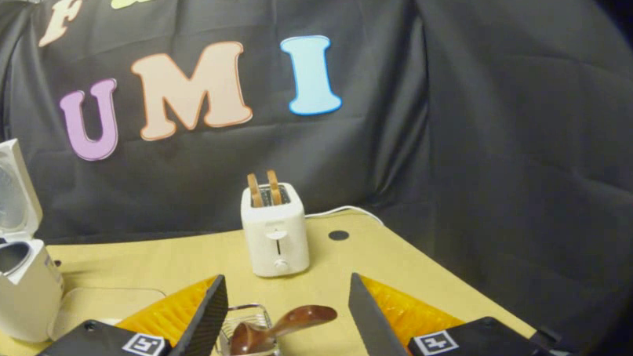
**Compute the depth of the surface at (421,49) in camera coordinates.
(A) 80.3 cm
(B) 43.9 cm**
A

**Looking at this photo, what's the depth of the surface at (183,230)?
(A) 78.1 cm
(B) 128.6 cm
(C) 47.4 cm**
A

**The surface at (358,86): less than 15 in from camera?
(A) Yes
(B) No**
B

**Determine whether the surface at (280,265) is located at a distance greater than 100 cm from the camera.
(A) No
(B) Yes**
A

